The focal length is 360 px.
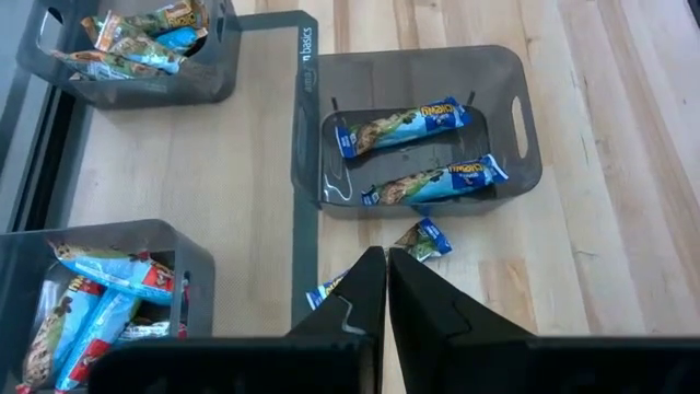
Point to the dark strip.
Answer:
(304, 66)

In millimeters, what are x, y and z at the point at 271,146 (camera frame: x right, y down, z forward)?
(-88, -59, 383)

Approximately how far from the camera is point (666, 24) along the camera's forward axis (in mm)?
391

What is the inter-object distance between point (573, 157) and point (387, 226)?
20.0cm

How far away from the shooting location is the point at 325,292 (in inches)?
12.49

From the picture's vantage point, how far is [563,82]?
37.9cm

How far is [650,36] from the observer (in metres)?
0.388

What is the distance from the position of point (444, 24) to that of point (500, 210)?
23.1 cm

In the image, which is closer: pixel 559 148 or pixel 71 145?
pixel 559 148

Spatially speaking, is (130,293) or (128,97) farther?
(128,97)

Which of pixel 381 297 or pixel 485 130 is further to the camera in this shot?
pixel 485 130

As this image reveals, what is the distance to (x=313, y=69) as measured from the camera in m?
0.341

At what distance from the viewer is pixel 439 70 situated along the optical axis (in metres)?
0.346

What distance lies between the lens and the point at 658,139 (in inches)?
13.83

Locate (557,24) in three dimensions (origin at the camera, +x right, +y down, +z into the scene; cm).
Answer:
(23.4, -20.2, 40.2)

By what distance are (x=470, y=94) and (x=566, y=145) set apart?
10.9cm

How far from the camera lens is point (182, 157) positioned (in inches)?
15.24

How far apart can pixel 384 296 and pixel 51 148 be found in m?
0.472
